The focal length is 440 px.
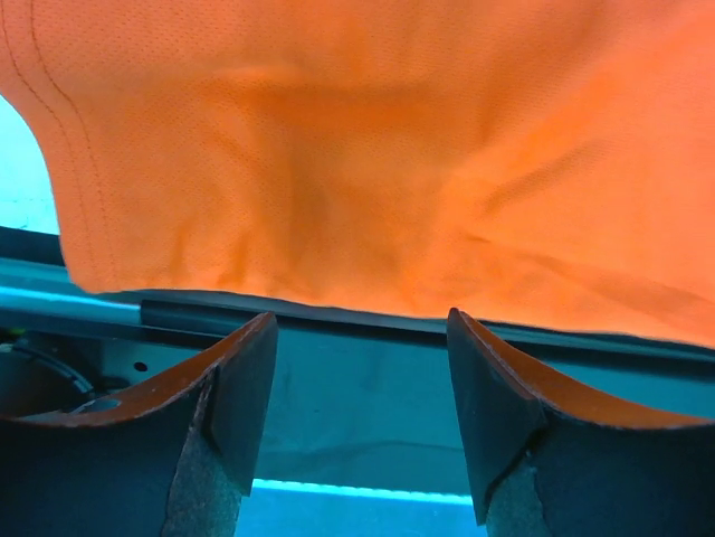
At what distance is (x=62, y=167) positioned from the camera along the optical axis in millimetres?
150

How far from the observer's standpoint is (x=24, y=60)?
132 millimetres

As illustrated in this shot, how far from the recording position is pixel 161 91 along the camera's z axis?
138 millimetres

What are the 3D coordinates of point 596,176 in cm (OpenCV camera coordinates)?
(8.3, -3.4, 15.6)

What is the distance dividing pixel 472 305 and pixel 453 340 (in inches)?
2.06

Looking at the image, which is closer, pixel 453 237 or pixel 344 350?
pixel 453 237

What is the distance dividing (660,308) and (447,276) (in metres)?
0.100

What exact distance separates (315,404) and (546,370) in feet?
0.489

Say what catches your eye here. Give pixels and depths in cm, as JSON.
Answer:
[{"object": "orange hem", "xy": [370, 201], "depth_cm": 16.2}]

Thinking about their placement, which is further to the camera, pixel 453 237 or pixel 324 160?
pixel 453 237

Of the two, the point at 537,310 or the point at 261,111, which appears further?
the point at 537,310

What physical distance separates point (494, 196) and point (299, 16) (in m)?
0.088

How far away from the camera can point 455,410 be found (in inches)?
8.89

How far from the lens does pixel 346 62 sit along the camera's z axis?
0.134m

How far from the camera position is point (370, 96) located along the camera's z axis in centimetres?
13.9

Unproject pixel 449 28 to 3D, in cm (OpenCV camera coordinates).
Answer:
(2.5, -7.2, 12.9)

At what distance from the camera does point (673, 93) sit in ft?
0.473

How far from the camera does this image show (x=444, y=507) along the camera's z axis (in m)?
0.279
